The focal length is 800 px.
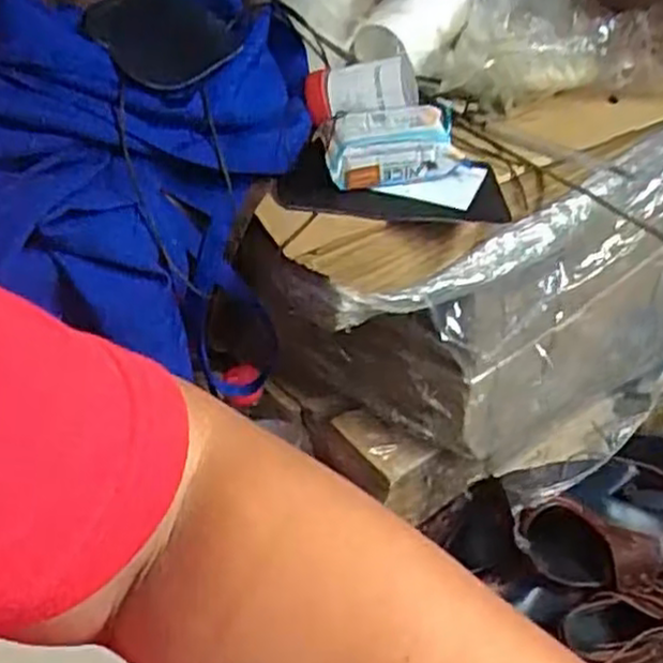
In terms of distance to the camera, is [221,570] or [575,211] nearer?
[221,570]

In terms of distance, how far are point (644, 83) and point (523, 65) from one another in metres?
0.097

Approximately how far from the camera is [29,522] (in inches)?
7.96

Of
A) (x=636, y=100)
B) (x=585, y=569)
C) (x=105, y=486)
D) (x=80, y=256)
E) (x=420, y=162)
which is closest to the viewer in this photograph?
(x=105, y=486)

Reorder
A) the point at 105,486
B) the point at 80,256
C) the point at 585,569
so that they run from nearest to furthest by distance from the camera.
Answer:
the point at 105,486 < the point at 80,256 < the point at 585,569

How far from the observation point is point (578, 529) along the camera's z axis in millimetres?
711

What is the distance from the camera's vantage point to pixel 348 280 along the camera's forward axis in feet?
1.660

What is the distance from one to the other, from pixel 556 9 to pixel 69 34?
34.7cm

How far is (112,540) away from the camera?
8.75 inches

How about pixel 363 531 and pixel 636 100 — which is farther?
pixel 636 100

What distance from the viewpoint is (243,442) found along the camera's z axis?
0.256m

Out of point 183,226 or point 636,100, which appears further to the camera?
point 636,100

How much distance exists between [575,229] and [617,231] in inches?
1.68

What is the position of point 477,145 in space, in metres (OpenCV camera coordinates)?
(0.099, -0.127, 0.544)

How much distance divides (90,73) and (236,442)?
1.087 ft

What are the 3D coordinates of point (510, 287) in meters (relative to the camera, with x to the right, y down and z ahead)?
(0.126, -0.031, 0.558)

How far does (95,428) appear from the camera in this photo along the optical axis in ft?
0.723

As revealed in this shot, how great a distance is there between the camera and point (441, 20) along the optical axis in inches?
24.54

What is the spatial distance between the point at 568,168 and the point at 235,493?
41.1cm

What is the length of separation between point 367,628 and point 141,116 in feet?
1.218

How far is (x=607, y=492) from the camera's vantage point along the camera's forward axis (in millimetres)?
776

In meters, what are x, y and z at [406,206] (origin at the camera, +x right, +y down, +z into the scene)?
(0.048, -0.081, 0.515)

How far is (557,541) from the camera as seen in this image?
0.715m
